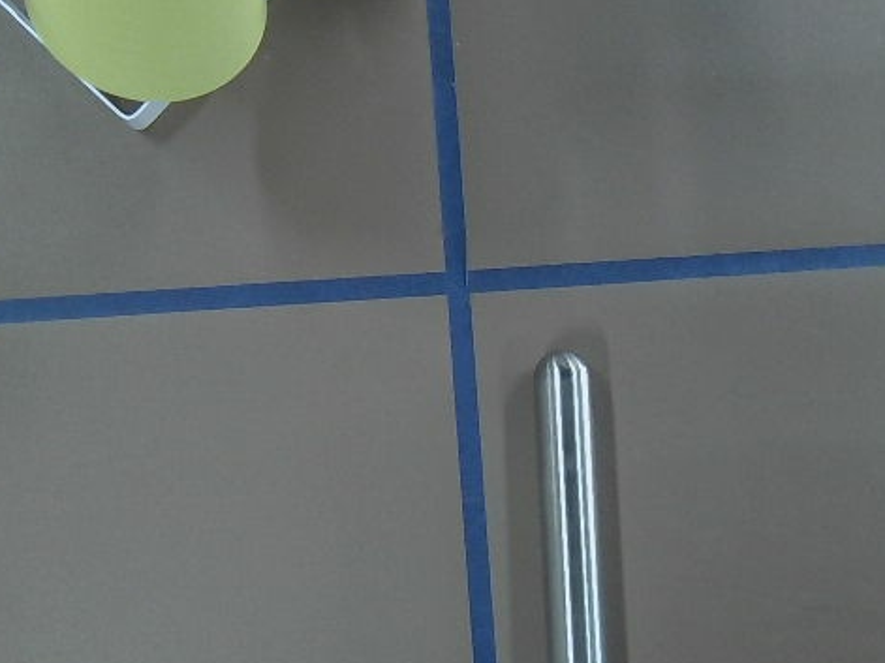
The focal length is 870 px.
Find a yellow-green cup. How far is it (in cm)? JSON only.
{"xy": [145, 25], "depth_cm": 26.9}
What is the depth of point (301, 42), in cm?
37.0
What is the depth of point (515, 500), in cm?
37.7
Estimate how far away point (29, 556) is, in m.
0.367
